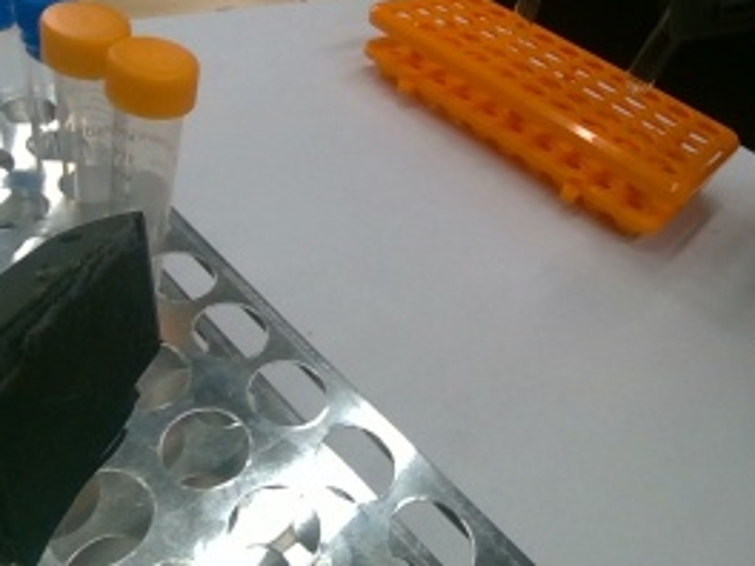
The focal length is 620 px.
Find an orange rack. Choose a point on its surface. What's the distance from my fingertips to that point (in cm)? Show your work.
Where the fingertips would meet: at (449, 234), depth ≈ 11.2 cm
Orange rack: at (593, 130), depth ≈ 36.3 cm
Forward = object depth - fingertip depth = 36.3 - 11.2 = 25.1 cm
Right of the fingertips ≈ 10.7 cm
Down from the fingertips ≈ -5.7 cm
Total distance = sqrt(forward^2 + right^2 + down^2) = sqrt(25.1^2 + 10.7^2 + (-5.7)^2) = 27.9 cm
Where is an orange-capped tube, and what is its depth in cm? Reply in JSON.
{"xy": [84, 27], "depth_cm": 15.0}
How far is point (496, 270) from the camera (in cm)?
32.2
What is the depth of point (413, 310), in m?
0.29
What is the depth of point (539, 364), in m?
0.28
